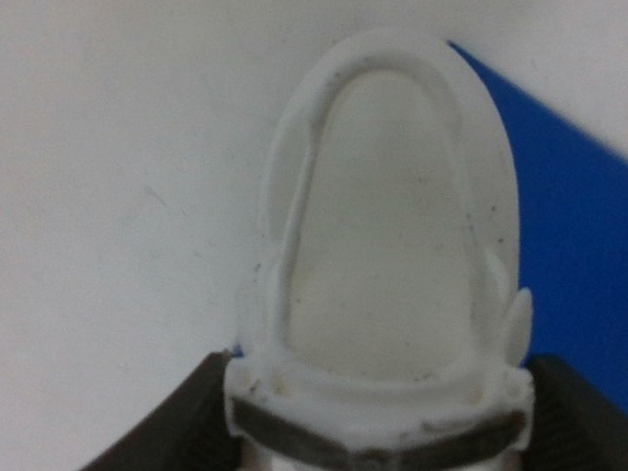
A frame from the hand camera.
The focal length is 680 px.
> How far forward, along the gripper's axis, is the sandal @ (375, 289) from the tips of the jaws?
1.5 inches
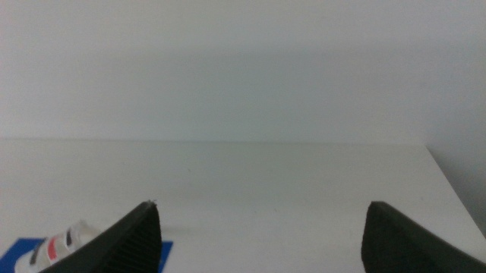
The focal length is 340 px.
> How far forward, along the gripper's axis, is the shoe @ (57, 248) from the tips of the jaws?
8.9 inches
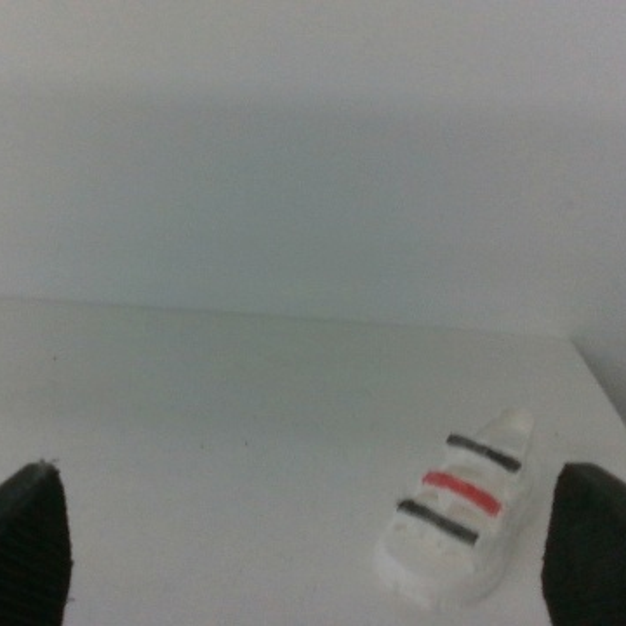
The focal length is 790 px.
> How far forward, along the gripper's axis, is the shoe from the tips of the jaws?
9.0 inches
